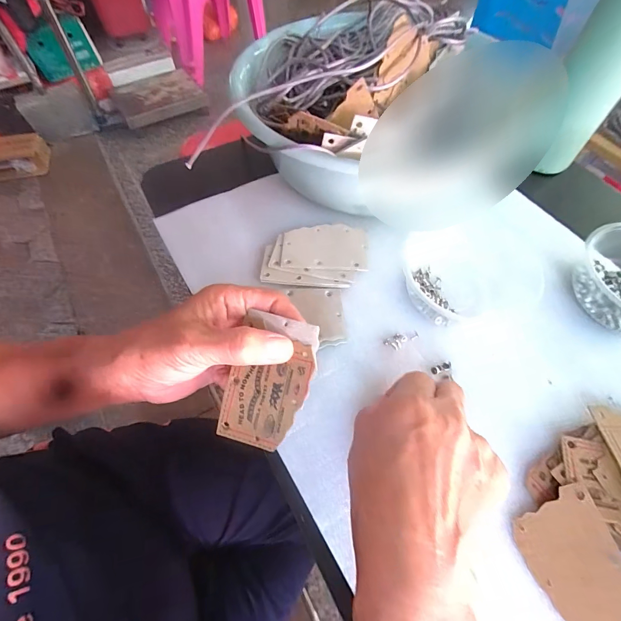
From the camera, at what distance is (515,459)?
0.251 meters

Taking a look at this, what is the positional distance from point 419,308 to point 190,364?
0.201m

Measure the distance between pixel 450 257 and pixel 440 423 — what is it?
19.8 centimetres

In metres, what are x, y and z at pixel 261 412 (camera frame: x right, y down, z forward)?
(-0.031, 0.065, 0.218)

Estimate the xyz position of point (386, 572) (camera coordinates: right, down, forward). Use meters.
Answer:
(0.033, 0.116, 0.150)

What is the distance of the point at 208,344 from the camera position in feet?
0.650

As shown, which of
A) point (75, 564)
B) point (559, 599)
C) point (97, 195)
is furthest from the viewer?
point (97, 195)

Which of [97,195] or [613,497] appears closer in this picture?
[613,497]

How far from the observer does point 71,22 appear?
1.535 meters

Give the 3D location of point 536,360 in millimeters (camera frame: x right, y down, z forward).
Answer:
(192, 43, 291)

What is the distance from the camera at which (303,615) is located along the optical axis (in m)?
0.762

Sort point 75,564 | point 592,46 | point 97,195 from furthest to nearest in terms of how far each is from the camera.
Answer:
point 97,195 > point 592,46 > point 75,564

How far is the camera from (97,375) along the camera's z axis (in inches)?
8.77

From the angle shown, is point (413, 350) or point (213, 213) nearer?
point (413, 350)

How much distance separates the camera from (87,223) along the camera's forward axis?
1452 mm

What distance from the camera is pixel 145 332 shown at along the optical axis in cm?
21.3

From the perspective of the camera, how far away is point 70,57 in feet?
5.209

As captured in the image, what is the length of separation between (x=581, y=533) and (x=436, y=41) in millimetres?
446

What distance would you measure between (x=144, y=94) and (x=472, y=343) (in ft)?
6.609

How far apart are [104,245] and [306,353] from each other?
1472 millimetres

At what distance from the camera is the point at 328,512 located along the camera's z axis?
23.3 centimetres

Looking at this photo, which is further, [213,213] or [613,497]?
[213,213]

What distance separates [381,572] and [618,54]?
1.582 feet
